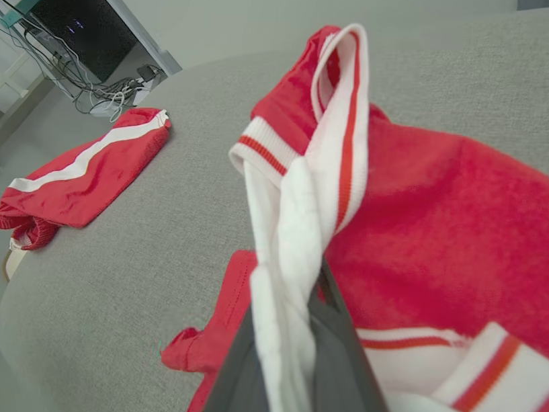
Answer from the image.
Depth to the point at (498, 119), please. Reply in plain English. -> From where the picture was taken, the point at (498, 119) is about 20.4 cm away.
Guess how far the point at (39, 384) is from the lens. Reply in plain English. -> The point at (39, 384) lies at roughly 29.6 cm from the camera.
Now determine: the point at (445, 310) or the point at (35, 99), which is farther from the camera? Reply in plain English. -> Of the point at (445, 310) and the point at (35, 99), the one with the larger depth is the point at (35, 99).
Need to know if the point at (541, 118) is further from the camera than the point at (35, 316). -> no
Find the depth of the point at (56, 221). Reply in plain English. -> The point at (56, 221) lies at roughly 40.2 cm from the camera.
